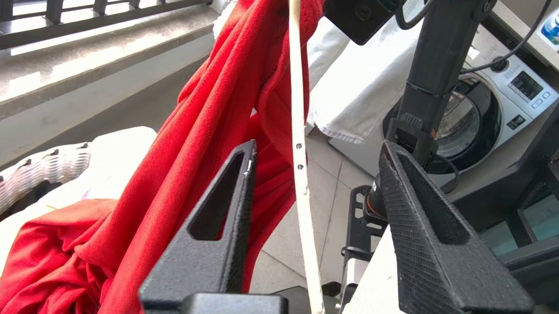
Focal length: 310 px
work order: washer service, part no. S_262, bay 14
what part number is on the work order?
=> the part number is S_262.
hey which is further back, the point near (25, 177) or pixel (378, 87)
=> Pixel (378, 87).
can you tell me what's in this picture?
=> a black two-fingered gripper is reaching toward red and white fabric in what looks like a laundry area, with a pale strip running down the middle, a front-loading washing machine on the right and a railing at the upper left.
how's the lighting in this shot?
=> it's bright, with strong light washing out some of the white areas.
